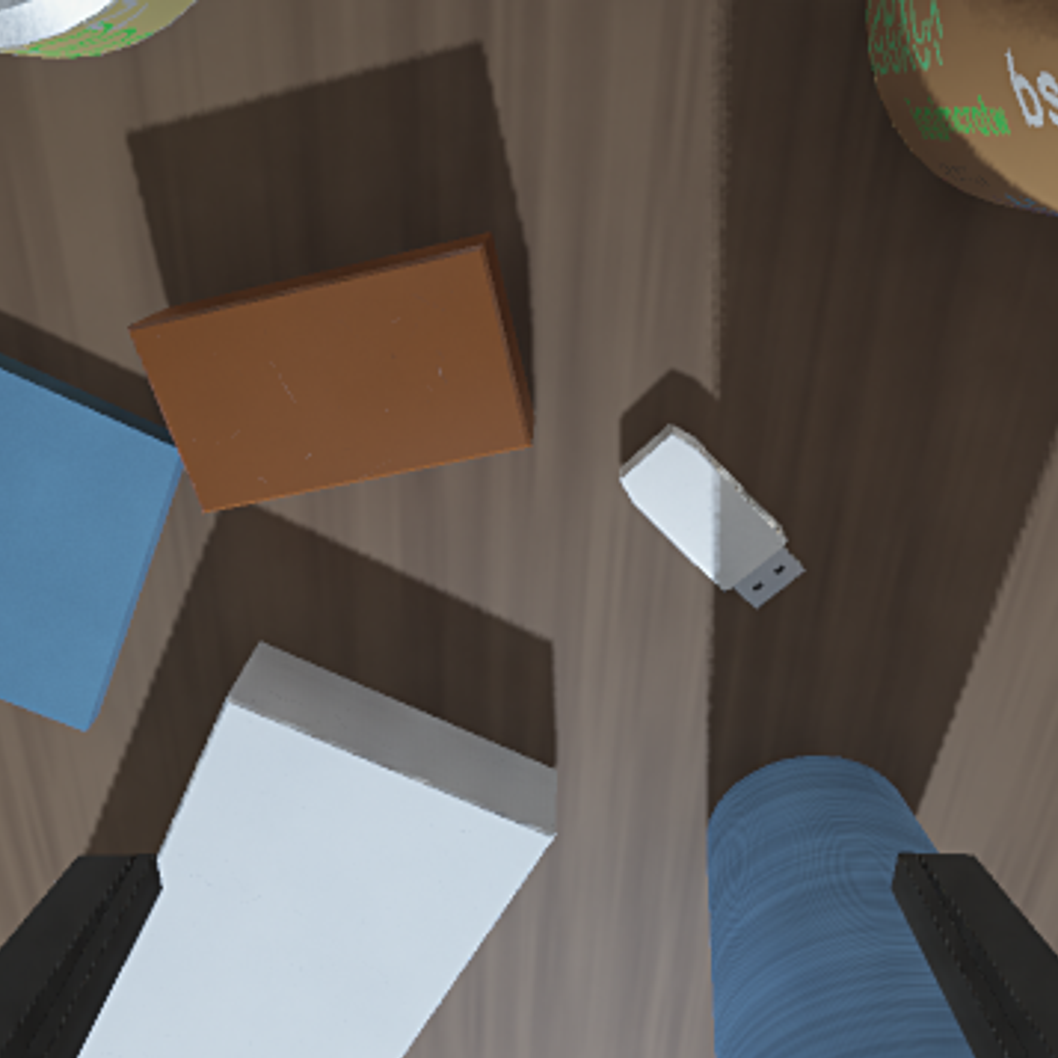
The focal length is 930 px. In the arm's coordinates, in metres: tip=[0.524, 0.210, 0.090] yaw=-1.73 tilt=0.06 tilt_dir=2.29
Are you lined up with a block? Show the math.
Block: pixel (342, 374)
Going straight down, the gripper lands at: (548, 522)
Error right in the image ≈ -0.040 m
Error up in the image ≈ 0.038 m
Image right, in the arm's axes = (cos(yaw), sin(yaw)) = (cos(-1.73), sin(-1.73)) = (-0.159, -0.987)
Image up, in the arm's axes = (-sin(yaw), cos(yaw)) = (0.987, -0.159)
Move = error right × image right + error up × image up = -0.040 × (-0.159, -0.987) + 0.038 × (0.987, -0.159) = (0.044, 0.033) m
New position = tip + move = (0.524, 0.210) + (0.044, 0.033) = (0.568, 0.243) m
Distance to move = √(0.044² + 0.033²) = 0.055 m
Lined up (within 0.02 m)? 0.055 ≥ 0.02, so no
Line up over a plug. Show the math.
Plug: pixel (709, 517)
Going straight down, the gripper lands at: (548, 522)
Error right in the image ≈ 0.035 m
Error up in the image ≈ 0.006 m
Image right, in the arm's axes = (cos(yaw), sin(yaw)) = (cos(-1.73), sin(-1.73)) = (-0.159, -0.987)
Image up, in the arm's axes = (-sin(yaw), cos(yaw)) = (0.987, -0.159)
Move = error right × image right + error up × image up = 0.035 × (-0.159, -0.987) + 0.006 × (0.987, -0.159) = (0.000, -0.035) m
New position = tip + move = (0.524, 0.210) + (0.000, -0.035) = (0.524, 0.175) m
Distance to move = √(0.000² + (-0.035)²) = 0.035 m
Lined up before the move (within 0.02 m)? 0.035 ≥ 0.02, so no
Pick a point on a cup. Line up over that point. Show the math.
Cup: pixel (828, 967)
Going straight down, the gripper lands at: (548, 522)
Error right in the image ≈ 0.055 m
Error up in the image ≈ -0.060 m
Image right, in the arm's axes = (cos(yaw), sin(yaw)) = (cos(-1.73), sin(-1.73)) = (-0.159, -0.987)
Image up, in the arm's axes = (-sin(yaw), cos(yaw)) = (0.987, -0.159)
Move = error right × image right + error up × image up = 0.055 × (-0.159, -0.987) + (-0.060) × (0.987, -0.159) = (-0.068, -0.045) m
New position = tip + move = (0.524, 0.210) + (-0.068, -0.045) = (0.456, 0.165) m
Distance to move = √((-0.068)² + (-0.045)²) = 0.082 m
Lined up before the move (within 0.02 m)? 0.082 ≥ 0.02, so no
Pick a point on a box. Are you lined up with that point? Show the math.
Box: pixel (315, 902)
Going straight down, the gripper lands at: (548, 522)
Error right in the image ≈ -0.056 m
Error up in the image ≈ -0.093 m
Image right, in the arm's axes = (cos(yaw), sin(yaw)) = (cos(-1.73), sin(-1.73)) = (-0.159, -0.987)
Image up, in the arm's axes = (-sin(yaw), cos(yaw)) = (0.987, -0.159)
Move = error right × image right + error up × image up = -0.056 × (-0.159, -0.987) + (-0.093) × (0.987, -0.159) = (-0.083, 0.070) m
New position = tip + move = (0.524, 0.210) + (-0.083, 0.070) = (0.441, 0.280) m
Distance to move = √((-0.083)² + 0.070²) = 0.109 m
Lined up (within 0.02 m)? 0.109 ≥ 0.02, so no
